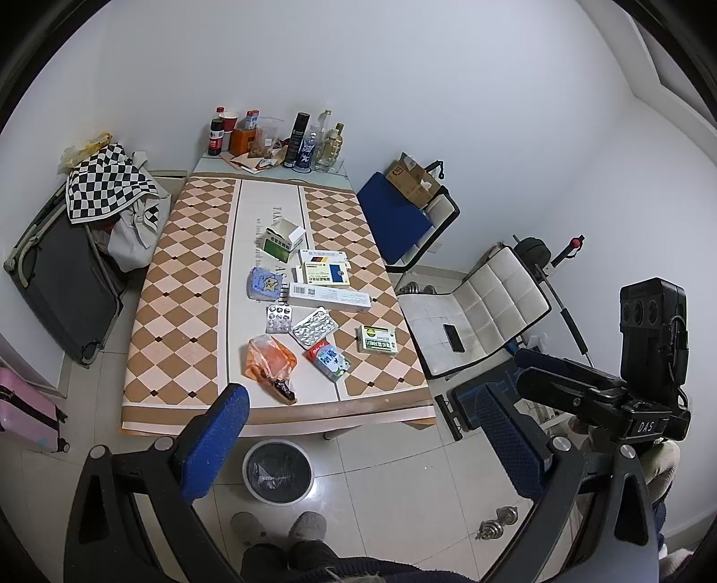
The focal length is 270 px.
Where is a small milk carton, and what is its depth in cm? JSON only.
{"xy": [328, 360], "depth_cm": 52.3}
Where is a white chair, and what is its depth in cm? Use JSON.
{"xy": [475, 323], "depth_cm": 117.7}
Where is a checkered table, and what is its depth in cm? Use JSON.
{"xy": [179, 323], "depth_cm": 44.3}
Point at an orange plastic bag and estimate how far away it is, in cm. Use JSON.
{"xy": [268, 361], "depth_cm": 46.1}
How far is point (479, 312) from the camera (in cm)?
116.1
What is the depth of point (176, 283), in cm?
49.2
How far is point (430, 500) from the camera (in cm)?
103.4
